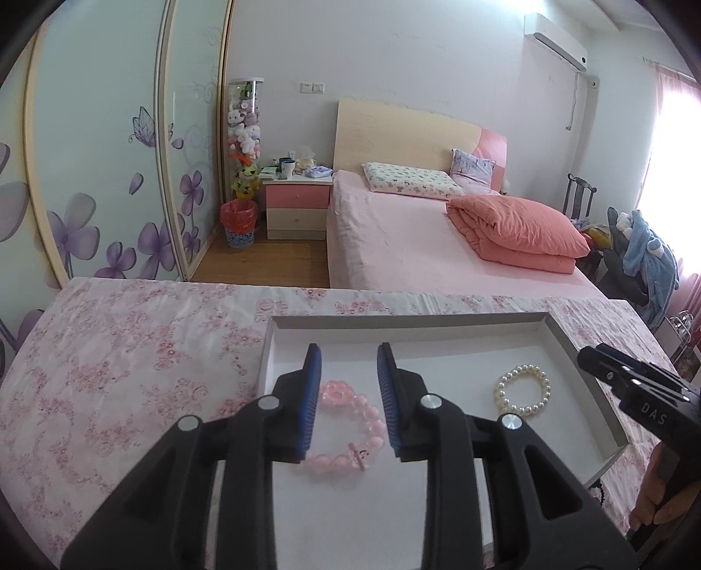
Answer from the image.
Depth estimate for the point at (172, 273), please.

roughly 126.5 centimeters

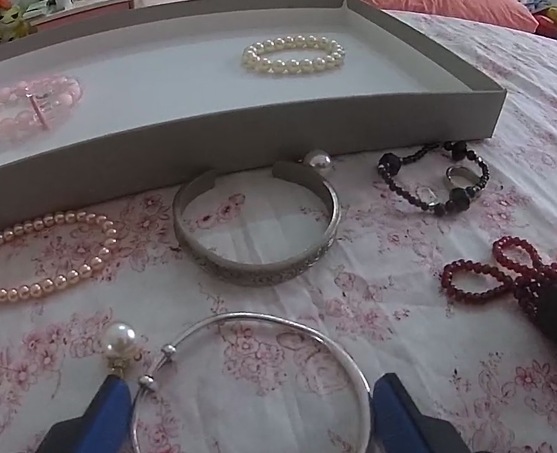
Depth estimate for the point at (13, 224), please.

roughly 16.0 centimeters

